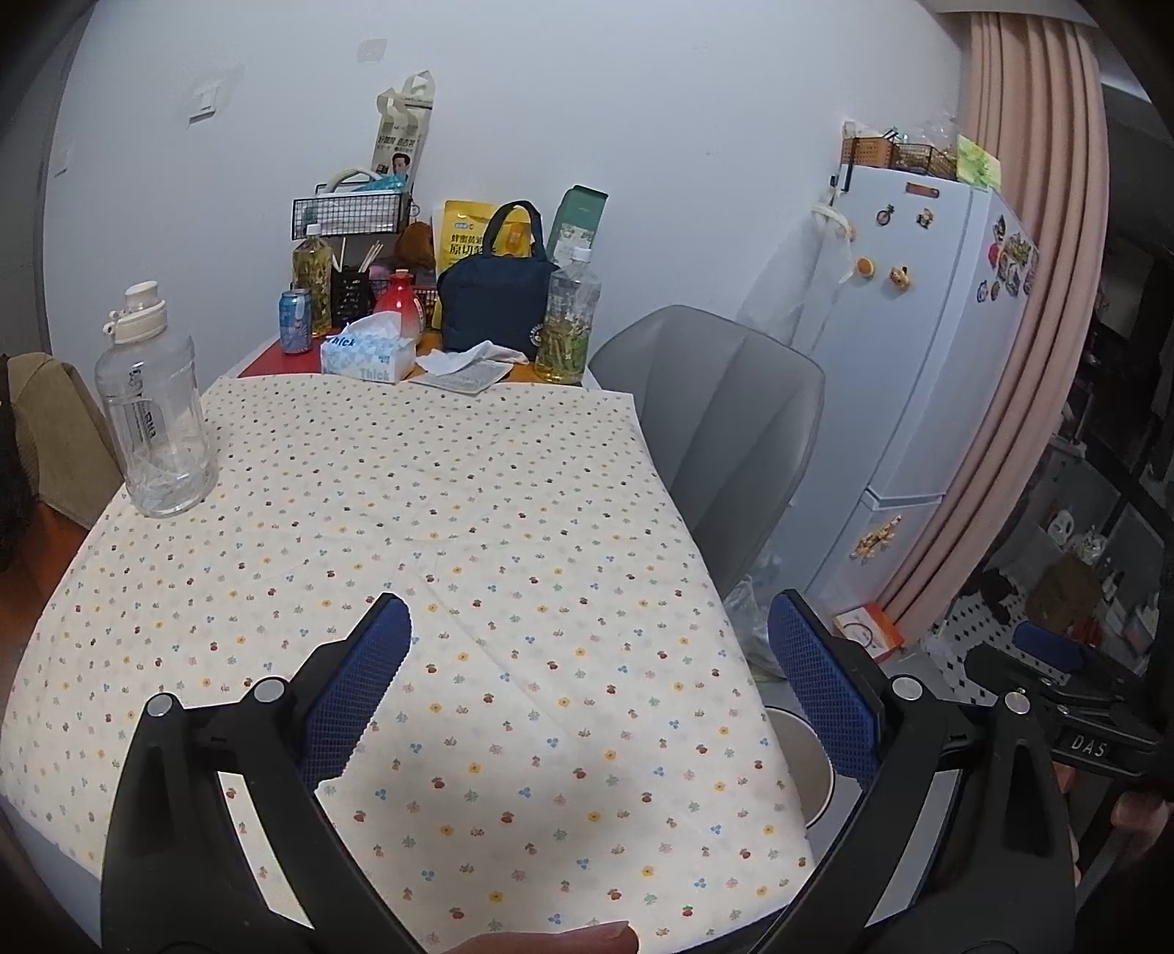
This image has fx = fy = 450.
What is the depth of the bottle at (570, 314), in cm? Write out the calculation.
Physical size ≈ 7.8 cm
Endpoints: (546, 310), (592, 319)
Size in the image = sqrt((592 - 546)^2 + (319 - 310)^2) = 47 px
Depth = focal length * physical size / size in the image = 450 * 7.8 / 47 = 74.7 cm
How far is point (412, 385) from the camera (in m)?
0.64
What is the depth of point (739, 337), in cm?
81.5
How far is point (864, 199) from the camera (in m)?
0.91
